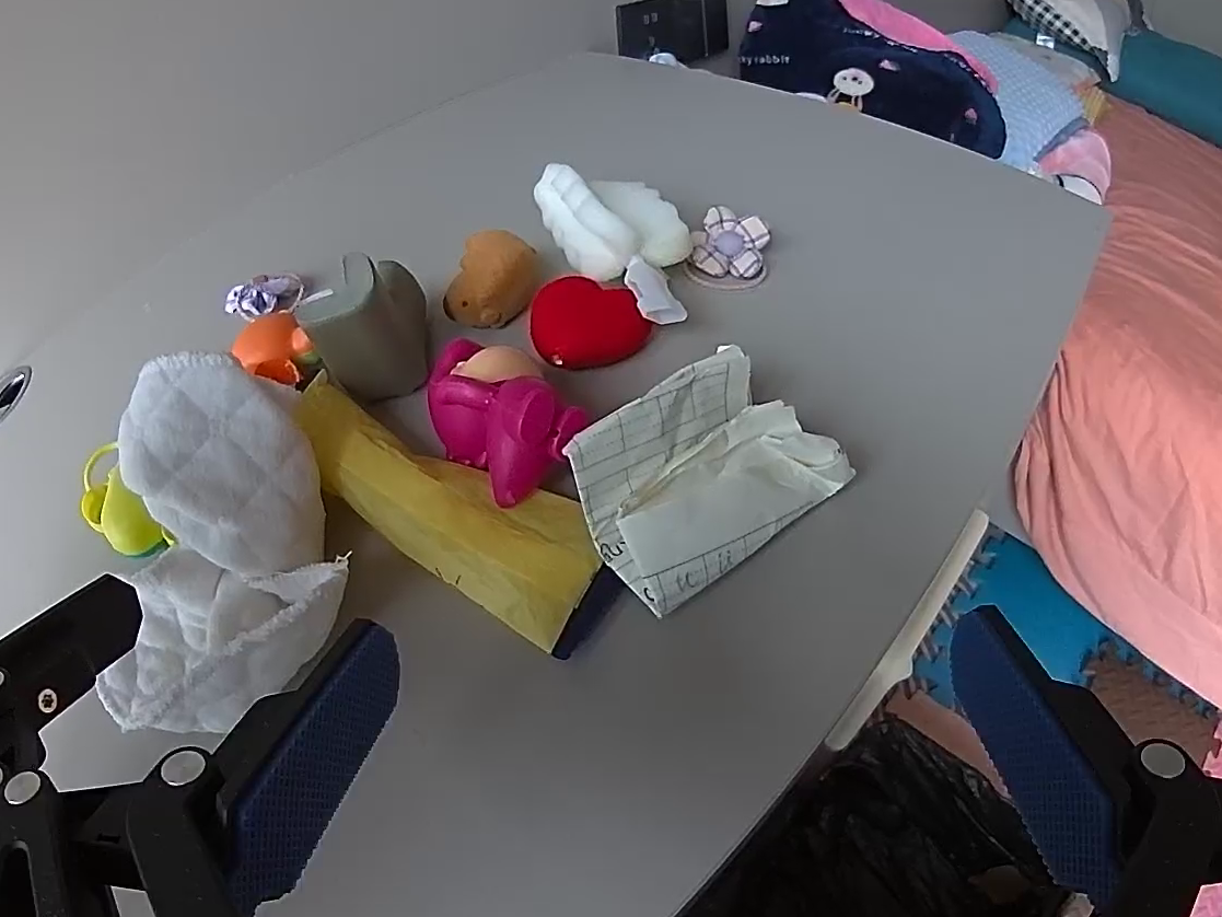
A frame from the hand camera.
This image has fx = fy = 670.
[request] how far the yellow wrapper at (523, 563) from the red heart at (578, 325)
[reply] 9.9 cm
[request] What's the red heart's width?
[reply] 4.5 cm
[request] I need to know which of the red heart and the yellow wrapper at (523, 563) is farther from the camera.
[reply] the red heart
